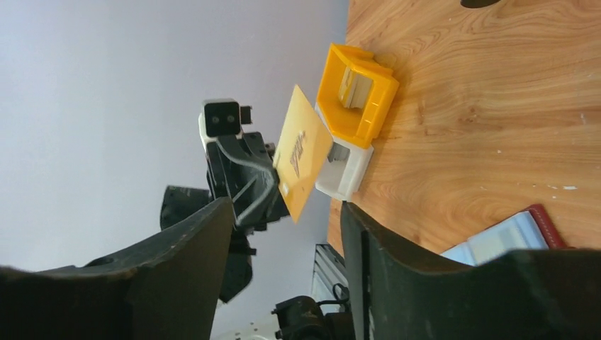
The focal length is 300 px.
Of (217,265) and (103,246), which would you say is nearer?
(217,265)

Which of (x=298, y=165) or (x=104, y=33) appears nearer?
(x=298, y=165)

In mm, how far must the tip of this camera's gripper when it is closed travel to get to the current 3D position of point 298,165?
61

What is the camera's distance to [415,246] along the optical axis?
0.088 m

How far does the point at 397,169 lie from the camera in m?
0.458

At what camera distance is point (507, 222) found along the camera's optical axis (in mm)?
266

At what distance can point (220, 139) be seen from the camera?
12.77 inches

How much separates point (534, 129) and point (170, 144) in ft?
2.210

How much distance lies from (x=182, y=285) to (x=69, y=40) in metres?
0.785

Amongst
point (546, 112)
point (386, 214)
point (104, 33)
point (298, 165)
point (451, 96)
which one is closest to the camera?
point (298, 165)

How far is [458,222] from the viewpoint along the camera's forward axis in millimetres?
333

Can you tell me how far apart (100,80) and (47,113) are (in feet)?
0.433

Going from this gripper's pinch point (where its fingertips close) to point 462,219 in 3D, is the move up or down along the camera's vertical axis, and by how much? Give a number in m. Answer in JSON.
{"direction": "down", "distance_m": 0.037}

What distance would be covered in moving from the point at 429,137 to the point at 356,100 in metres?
0.213

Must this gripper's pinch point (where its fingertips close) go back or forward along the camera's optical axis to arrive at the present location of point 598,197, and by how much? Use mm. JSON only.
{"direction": "forward", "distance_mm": 60}

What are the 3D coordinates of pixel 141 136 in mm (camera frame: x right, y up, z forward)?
(-358, 73, 694)

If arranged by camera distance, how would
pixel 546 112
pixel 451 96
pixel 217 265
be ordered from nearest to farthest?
pixel 217 265 < pixel 546 112 < pixel 451 96

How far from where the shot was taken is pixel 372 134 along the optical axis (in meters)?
0.488

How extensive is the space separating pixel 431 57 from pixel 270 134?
436 mm

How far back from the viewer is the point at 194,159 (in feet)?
2.373

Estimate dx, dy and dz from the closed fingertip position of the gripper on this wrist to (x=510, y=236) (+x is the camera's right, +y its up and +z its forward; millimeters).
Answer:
(191, -41, 113)

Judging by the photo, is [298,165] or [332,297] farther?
[332,297]

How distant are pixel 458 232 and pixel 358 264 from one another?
0.280 metres

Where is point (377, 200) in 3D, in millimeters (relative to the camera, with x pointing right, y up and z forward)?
(135, -55, 513)

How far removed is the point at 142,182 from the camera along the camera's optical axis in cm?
70.4

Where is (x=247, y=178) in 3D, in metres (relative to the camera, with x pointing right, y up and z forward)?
(-0.048, -0.010, 0.292)

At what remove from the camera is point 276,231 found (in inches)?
31.02
